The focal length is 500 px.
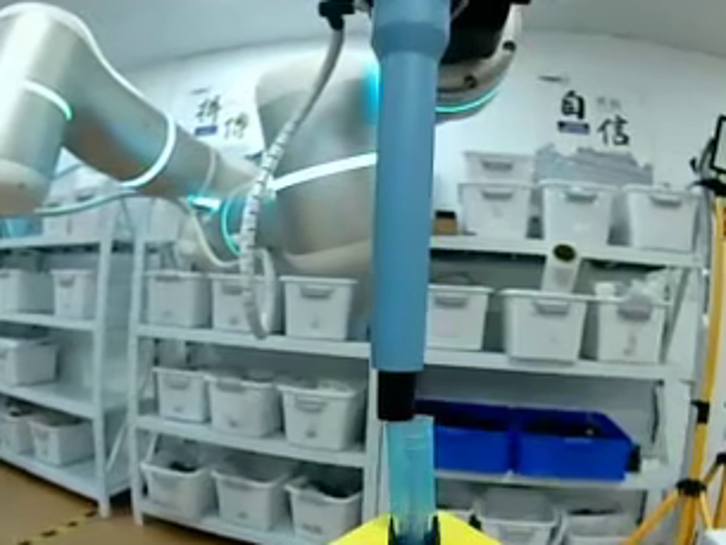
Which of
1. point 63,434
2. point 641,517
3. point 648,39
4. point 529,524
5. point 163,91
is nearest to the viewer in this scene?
point 529,524

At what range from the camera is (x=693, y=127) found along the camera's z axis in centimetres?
205.8

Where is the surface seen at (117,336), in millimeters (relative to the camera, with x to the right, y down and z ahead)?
(-1412, 326, 2625)

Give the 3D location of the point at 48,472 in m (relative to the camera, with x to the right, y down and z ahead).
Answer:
(-1.796, 1.032, 2.247)

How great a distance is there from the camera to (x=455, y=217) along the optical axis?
6.516ft

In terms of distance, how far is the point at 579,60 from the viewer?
88.55 inches

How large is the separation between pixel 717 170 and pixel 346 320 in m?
1.463

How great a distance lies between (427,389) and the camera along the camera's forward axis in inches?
90.31

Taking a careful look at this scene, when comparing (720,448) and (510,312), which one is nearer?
(510,312)

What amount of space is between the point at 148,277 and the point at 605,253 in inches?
74.46

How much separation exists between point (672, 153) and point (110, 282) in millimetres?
2930

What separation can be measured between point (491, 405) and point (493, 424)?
22.7 centimetres

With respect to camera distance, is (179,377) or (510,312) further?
(179,377)

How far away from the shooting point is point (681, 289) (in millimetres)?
1807

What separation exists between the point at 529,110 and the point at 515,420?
1.473 meters

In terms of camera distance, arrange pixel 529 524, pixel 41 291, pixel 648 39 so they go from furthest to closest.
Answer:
1. pixel 41 291
2. pixel 648 39
3. pixel 529 524

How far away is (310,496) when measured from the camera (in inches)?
72.52

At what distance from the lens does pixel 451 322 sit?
1.791m

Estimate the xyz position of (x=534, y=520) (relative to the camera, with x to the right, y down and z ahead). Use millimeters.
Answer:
(674, 980, 1744)

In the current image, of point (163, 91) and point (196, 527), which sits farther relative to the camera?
point (163, 91)

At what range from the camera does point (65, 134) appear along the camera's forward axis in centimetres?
41.1

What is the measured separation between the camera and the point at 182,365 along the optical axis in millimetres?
2571

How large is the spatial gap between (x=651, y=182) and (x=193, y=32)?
261.0cm
